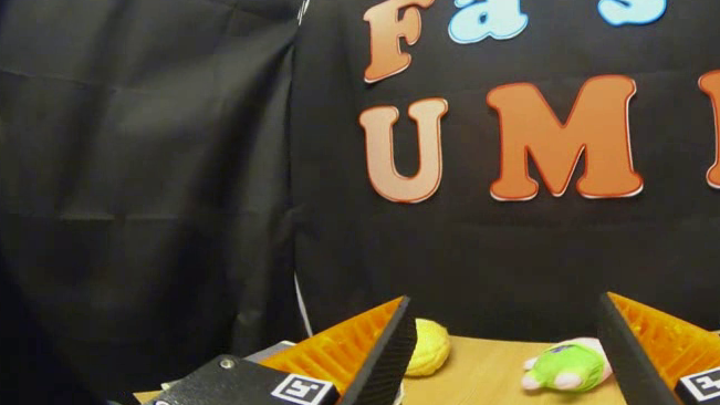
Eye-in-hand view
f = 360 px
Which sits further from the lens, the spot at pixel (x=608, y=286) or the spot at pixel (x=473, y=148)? The more distant is the spot at pixel (x=473, y=148).
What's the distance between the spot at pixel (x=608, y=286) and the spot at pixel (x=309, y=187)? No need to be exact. 0.93 m
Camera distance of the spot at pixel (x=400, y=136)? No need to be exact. The depth is 1.02 m.
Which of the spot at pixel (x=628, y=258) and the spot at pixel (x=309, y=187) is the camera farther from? The more distant is the spot at pixel (x=309, y=187).
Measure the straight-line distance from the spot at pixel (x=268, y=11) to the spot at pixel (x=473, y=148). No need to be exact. Roughly 1.06 m.
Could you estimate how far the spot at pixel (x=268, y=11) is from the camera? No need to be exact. I'd say 1.25 m.
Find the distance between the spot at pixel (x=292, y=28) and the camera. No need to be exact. Maybe 1.31 m.
